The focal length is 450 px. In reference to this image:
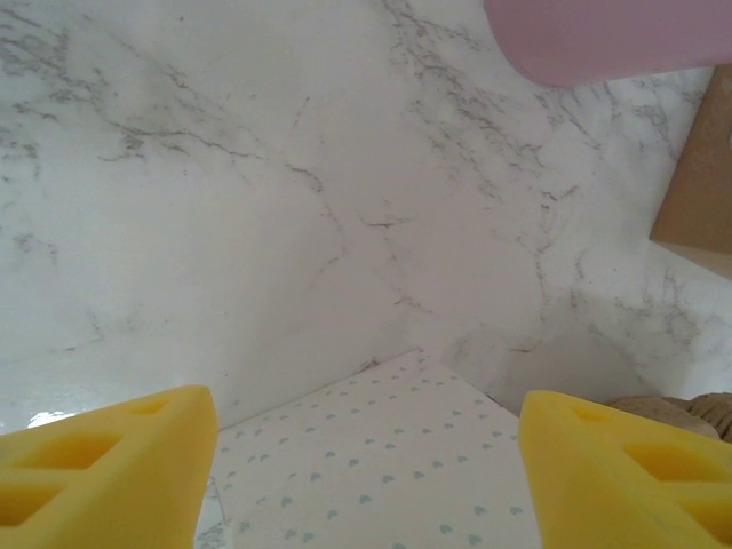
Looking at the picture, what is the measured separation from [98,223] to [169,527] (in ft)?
0.377

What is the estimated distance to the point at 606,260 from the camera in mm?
287

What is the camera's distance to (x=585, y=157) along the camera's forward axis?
255 mm

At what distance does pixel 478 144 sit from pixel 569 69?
0.170 feet

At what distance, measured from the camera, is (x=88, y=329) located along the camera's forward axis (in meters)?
0.160

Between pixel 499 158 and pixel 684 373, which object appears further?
pixel 684 373

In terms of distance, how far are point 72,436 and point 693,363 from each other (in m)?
0.451

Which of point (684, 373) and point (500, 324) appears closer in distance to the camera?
point (500, 324)

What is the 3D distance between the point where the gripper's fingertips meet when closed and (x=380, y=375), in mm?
117

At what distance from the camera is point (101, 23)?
14.0cm

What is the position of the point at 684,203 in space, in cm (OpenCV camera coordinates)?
(20.9, -4.6, 28.8)

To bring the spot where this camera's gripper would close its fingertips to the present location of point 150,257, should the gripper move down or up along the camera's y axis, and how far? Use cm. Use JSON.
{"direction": "up", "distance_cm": 3.5}

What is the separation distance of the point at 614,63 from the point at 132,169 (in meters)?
0.198

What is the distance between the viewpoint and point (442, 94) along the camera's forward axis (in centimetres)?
20.2

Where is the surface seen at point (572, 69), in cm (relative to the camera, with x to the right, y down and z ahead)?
(9.6, -9.4, 20.4)

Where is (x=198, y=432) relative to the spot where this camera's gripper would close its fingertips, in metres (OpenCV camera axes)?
(-0.033, 0.001, -0.009)

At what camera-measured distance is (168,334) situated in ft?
0.567

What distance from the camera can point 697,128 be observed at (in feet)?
0.951

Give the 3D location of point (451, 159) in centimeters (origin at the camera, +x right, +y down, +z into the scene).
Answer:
(4.2, -5.4, 21.3)

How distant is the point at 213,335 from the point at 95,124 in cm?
8.7

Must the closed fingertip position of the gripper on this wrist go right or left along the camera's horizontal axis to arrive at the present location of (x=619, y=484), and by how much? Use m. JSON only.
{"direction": "right", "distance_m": 0.033}

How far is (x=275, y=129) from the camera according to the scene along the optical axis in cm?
17.3

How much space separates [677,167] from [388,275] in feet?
0.743

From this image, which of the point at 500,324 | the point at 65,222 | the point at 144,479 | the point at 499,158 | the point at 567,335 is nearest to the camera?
the point at 144,479

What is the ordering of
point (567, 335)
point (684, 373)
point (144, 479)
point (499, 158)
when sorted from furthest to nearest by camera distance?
point (684, 373) > point (567, 335) > point (499, 158) > point (144, 479)

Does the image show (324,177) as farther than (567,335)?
No

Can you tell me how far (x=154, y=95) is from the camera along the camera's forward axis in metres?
0.152
